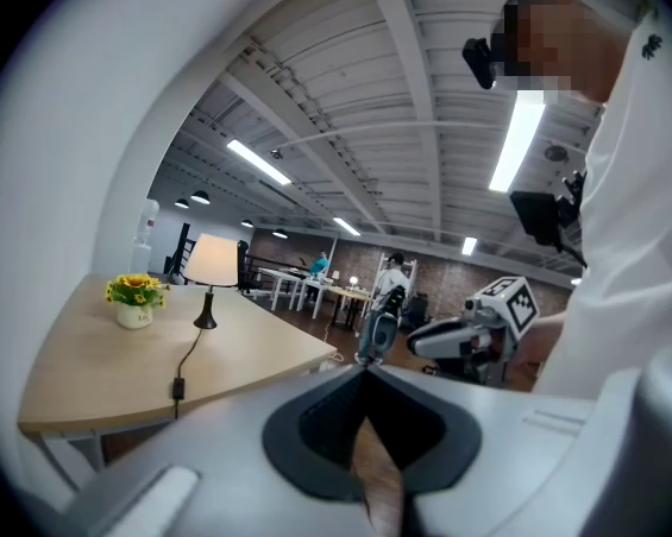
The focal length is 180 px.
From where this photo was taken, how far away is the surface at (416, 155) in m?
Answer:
2.11
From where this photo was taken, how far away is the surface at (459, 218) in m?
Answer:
3.26
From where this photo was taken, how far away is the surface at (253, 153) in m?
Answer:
2.17
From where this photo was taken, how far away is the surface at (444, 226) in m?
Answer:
3.94
